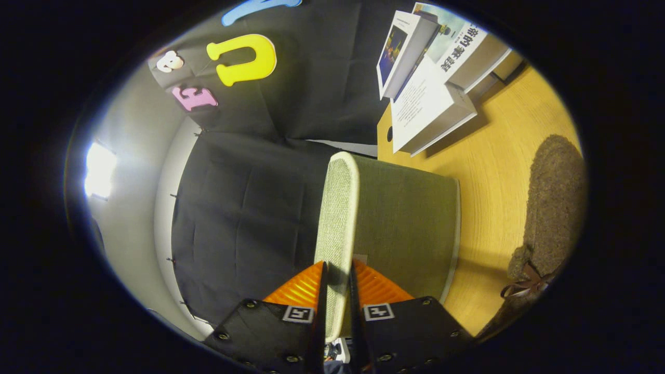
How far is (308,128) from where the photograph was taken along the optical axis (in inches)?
34.11

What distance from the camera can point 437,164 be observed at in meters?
0.256

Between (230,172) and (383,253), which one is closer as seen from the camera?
(383,253)

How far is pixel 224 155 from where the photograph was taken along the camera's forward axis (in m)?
0.959

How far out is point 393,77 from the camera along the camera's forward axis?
0.700 feet

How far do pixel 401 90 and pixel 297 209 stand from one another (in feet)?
2.686

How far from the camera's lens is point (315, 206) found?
3.037ft

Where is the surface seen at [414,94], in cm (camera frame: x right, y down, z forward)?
(11.1, -16.7, 19.1)

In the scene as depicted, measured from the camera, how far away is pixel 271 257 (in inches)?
32.90

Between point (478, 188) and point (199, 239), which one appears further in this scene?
point (199, 239)

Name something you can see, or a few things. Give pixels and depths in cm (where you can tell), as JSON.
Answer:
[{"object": "brown shoe", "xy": [550, 208]}, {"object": "counter", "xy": [493, 155]}, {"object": "storage box", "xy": [410, 228], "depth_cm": 16.6}]

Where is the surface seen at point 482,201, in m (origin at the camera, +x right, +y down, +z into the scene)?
(0.170, 0.010, 0.147)

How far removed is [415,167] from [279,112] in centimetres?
74.3

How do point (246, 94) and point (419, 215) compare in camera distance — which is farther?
point (246, 94)

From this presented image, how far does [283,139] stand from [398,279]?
105.5cm

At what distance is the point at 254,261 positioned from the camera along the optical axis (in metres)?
0.821

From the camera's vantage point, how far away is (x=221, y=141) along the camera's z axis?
3.221 feet

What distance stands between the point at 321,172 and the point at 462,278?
0.891m
